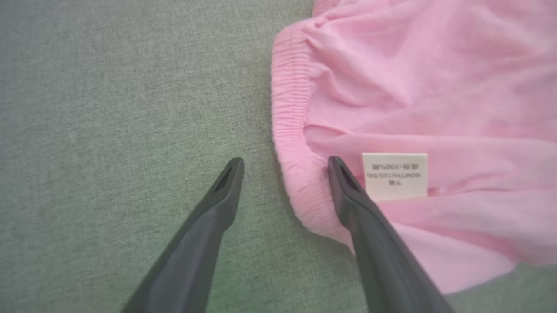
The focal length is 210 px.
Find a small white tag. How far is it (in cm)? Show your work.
Pixel: (395, 171)
Endpoints: (365, 177), (427, 177)
Apparent size = 427 − 365 = 62 px
Physical size ≈ 2.7 cm
Depth = focal length × physical size ÷ apparent size = 210 × 2.7 ÷ 62 = 9.1 cm
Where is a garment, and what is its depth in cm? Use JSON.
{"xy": [411, 76], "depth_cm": 12.3}
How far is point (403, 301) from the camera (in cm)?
5.1
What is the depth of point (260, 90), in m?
0.126
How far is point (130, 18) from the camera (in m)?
0.138
